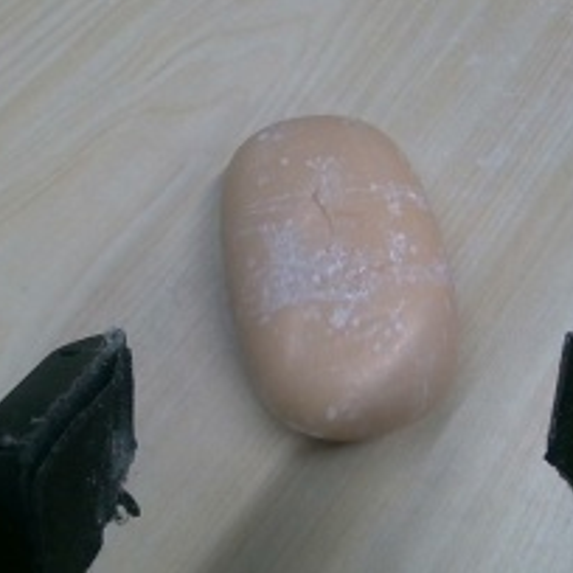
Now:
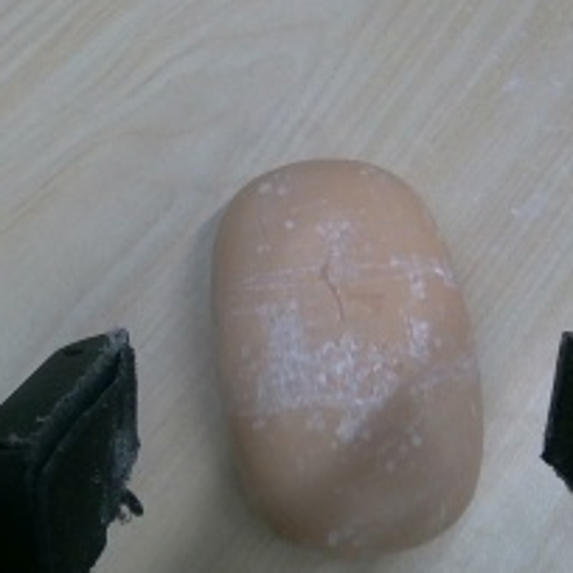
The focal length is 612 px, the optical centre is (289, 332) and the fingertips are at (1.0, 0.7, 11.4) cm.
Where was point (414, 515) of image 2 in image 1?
[401, 390]
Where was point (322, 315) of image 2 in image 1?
[315, 230]
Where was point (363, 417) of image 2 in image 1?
[352, 307]
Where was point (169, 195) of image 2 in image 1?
[183, 158]
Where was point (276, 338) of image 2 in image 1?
[277, 249]
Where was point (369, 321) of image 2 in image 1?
[354, 233]
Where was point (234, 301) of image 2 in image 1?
[240, 224]
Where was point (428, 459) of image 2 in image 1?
[409, 341]
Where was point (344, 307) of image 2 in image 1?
[332, 223]
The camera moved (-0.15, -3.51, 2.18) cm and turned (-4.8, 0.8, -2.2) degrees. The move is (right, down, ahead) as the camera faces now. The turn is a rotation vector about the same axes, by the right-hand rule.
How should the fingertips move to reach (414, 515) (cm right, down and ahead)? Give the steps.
Match in image 1: (401, 390)
Lens distortion: small
With the camera's turn undone = (401, 390) rotated by (4.8, -0.8, 2.2) degrees = (390, 343)
Disparity in y = 343 - 515 = -172 px
Pixels from centre = 343 - 332 = 11 px
Depth = (focal length × move down - pixels from centre × move ahead) / disparity = (612 × (-3.51) - 11 × 2.18) / (-172) = (-2148.12 - 23.98) / (-172) = -2172.1 / (-172) = 12.6 cm
Right of the camera = (x - centre x) × depth / focal length = (414 - 289) × 12.6 / 612 = 2.6 cm
Down from the camera = (y - centre y) × depth / focal length = (515 - 332) × 12.6 / 612 = 3.8 cm
Offset = (right, down, depth) - fingertips = (2.6, 3.8, 12.6) - (1.0, 0.7, 11.4) = (1.6, 3.1, 1.2) cm
Is that point where the fingertips would close? no
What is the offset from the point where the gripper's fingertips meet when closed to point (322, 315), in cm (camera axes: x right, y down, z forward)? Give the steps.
Match in image 1: (315, 230)
Lens distortion: small
With the camera's turn undone = (315, 230) rotated by (4.8, -0.8, 2.2) degrees = (312, 177)
Disparity in y = 177 - 315 = -138 px
Pixels from centre = 177 - 332 = -155 px
Depth = (focal length × move down - pixels from centre × move ahead) / disparity = (612 × (-3.51) - (-155) × 2.18) / (-138) = (-2148.12 - (-337.9)) / (-138) = -1810.22 / (-138) = 13.1 cm
Right of the camera = (x - centre x) × depth / focal length = (322 - 289) × 13.1 / 612 = 0.7 cm
Down from the camera = (y - centre y) × depth / focal length = (315 - 332) × 13.1 / 612 = -0.4 cm
Offset = (right, down, depth) - fingertips = (0.7, -0.4, 13.1) - (1.0, 0.7, 11.4) = (-0.3, -1.1, 1.7) cm
Is that point where the fingertips would close? no
